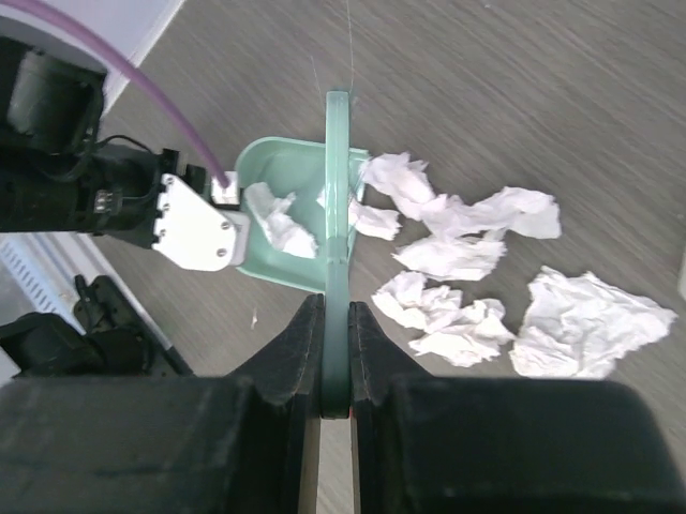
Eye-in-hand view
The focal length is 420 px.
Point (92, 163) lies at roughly 280mm from the camera.
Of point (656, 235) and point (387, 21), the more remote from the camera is point (387, 21).
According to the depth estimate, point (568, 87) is 350mm from the camera.
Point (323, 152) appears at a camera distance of 417mm.
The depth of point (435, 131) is 386mm.
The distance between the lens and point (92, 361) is 390mm.
